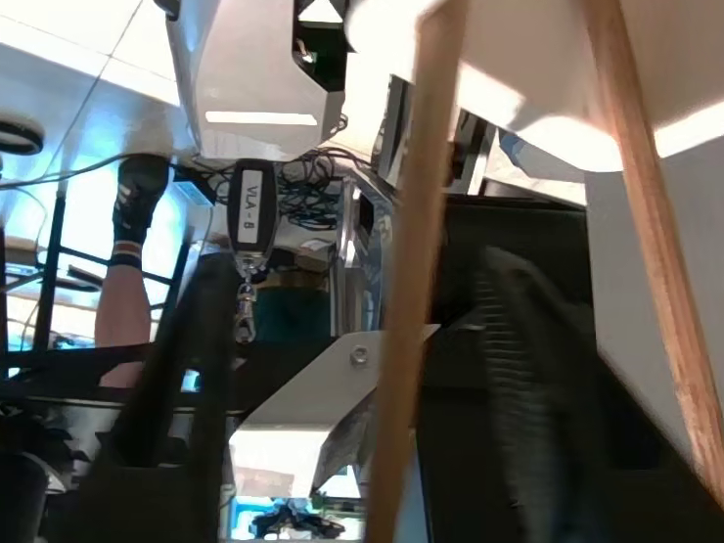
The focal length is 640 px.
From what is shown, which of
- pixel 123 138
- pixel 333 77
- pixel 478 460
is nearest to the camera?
pixel 478 460

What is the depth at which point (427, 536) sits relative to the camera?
31.2 centimetres

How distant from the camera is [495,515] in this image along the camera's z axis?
31.9 cm

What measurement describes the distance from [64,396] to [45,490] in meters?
0.089

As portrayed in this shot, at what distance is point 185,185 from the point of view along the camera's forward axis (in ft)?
4.210

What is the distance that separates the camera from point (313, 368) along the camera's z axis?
342mm

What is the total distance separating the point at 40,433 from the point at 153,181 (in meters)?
0.954

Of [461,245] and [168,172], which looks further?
[168,172]

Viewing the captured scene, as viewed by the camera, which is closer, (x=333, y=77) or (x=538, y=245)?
(x=538, y=245)

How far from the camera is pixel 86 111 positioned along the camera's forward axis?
1092mm

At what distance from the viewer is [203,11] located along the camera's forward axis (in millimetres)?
556

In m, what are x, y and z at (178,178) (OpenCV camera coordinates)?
(-0.377, -0.189, 1.273)

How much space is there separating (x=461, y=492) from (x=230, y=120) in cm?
51.3

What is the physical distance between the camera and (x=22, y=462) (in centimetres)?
33.8

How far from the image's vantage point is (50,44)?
0.931 metres

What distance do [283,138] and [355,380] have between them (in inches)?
18.16

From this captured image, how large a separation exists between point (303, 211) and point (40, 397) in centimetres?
106.2

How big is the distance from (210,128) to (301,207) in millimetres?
628

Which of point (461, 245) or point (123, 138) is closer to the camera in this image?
point (461, 245)

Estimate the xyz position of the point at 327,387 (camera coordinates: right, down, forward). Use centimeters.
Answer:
(-2.0, 6.2, 33.8)

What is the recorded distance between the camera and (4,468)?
0.331 meters

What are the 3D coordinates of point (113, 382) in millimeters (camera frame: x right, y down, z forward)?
(-133, 59, 326)

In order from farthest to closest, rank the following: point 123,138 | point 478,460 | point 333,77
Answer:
point 123,138
point 333,77
point 478,460
